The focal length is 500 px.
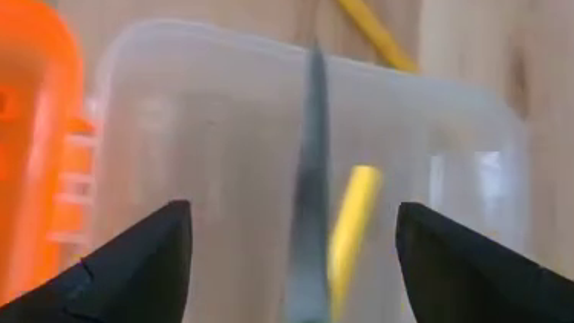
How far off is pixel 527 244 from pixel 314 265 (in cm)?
9.7

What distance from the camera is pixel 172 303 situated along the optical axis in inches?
3.48

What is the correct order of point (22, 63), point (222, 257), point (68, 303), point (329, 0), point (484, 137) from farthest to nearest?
point (484, 137) > point (329, 0) > point (222, 257) > point (22, 63) > point (68, 303)

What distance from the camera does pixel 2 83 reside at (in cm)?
13.5

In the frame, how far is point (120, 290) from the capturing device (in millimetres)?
66

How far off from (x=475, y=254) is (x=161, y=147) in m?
0.104

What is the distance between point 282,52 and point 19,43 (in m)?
0.079

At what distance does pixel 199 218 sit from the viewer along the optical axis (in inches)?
6.24

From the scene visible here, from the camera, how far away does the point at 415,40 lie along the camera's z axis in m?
0.196

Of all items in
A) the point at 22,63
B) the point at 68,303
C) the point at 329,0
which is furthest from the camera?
the point at 329,0

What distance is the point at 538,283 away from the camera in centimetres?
7.1

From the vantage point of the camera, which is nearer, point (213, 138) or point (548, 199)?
point (213, 138)

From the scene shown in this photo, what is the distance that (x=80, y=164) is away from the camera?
0.378 ft

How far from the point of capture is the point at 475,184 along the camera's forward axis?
20.0 centimetres

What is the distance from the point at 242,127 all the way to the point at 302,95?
2.5 cm

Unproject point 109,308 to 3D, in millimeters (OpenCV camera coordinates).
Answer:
(-22, 18, 62)

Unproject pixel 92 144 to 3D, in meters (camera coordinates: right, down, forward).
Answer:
(-0.047, -0.004, 0.116)

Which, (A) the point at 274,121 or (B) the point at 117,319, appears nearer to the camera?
(B) the point at 117,319

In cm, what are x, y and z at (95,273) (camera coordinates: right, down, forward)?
(-2.8, 1.6, 7.1)

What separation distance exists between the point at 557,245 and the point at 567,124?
0.052 m

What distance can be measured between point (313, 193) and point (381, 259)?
0.036 metres

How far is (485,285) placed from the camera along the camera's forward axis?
0.076 m
